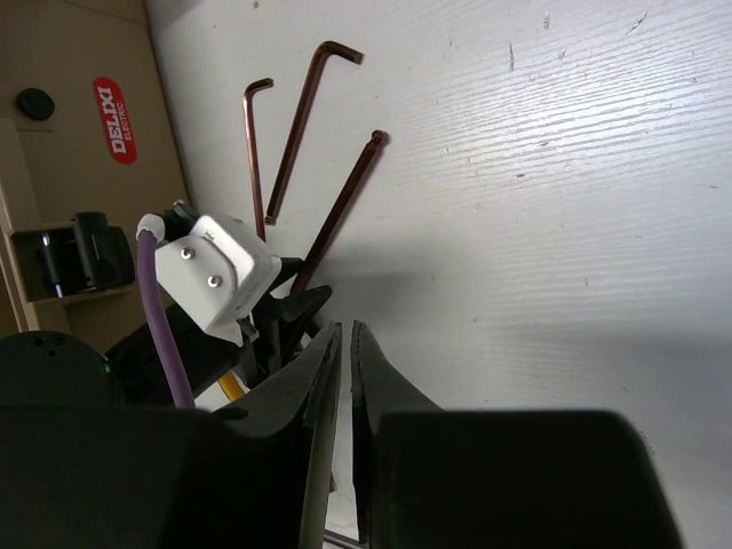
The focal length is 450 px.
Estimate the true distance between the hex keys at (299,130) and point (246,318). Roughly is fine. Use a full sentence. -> The distance of the hex keys at (299,130) from point (246,318) is about 18 cm.
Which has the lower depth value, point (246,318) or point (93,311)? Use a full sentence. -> Of point (246,318) and point (93,311), the shallower in depth is point (246,318).
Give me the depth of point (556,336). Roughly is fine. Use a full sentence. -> Measured from the camera, point (556,336) is 28 cm away.
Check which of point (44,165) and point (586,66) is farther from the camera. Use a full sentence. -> As for point (44,165) and point (586,66), the farther away is point (44,165).
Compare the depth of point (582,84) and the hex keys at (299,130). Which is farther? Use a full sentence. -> Of point (582,84) and the hex keys at (299,130), the one sitting further away is the hex keys at (299,130).
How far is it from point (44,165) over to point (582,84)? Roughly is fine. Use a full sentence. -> Measured point to point, point (44,165) and point (582,84) are 38 cm apart.
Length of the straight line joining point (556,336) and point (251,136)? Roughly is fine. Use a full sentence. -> The distance of point (556,336) from point (251,136) is about 30 cm.
